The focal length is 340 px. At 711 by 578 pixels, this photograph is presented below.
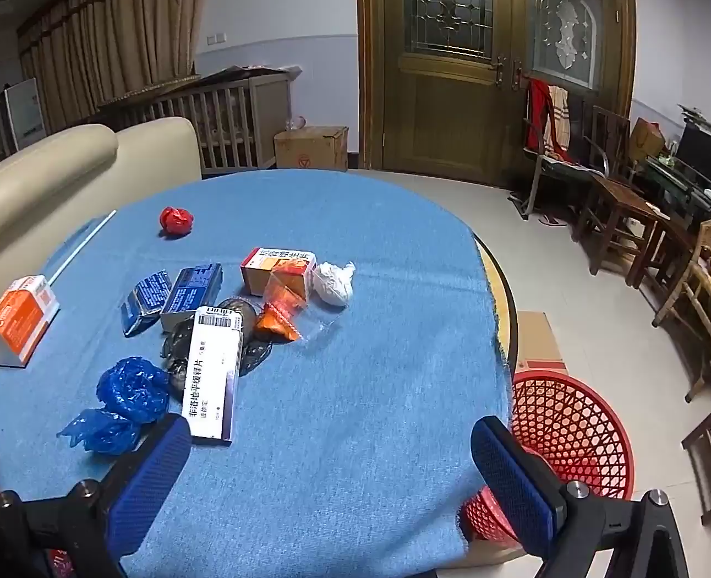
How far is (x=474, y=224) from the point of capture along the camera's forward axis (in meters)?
1.969

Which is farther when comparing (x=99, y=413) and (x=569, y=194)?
(x=569, y=194)

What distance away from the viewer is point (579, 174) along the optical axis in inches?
67.74

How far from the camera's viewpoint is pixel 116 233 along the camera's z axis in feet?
1.863

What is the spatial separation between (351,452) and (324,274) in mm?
198

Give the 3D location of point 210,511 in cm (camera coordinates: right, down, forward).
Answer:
(-11.0, 17.2, 20.3)

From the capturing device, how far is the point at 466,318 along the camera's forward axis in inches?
15.47

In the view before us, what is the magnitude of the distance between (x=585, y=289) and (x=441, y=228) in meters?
1.419

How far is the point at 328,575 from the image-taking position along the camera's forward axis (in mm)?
177

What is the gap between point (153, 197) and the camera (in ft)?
2.350

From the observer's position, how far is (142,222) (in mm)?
601

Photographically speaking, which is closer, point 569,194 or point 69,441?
point 69,441

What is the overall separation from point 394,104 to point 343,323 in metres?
2.476

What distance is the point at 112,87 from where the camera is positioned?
2.294 metres

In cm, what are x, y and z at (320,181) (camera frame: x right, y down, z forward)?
(-7.8, -24.8, 74.8)

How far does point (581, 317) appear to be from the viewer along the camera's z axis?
1320 mm

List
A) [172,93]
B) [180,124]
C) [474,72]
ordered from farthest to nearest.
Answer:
[474,72]
[172,93]
[180,124]

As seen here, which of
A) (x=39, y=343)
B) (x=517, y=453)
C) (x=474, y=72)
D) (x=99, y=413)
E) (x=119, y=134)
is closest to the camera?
(x=517, y=453)

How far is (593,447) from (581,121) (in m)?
2.618

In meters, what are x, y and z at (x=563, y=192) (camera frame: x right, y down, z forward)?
(1.694, -0.808, 2.301)

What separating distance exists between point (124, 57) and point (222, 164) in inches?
72.28

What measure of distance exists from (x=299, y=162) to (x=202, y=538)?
2353 millimetres
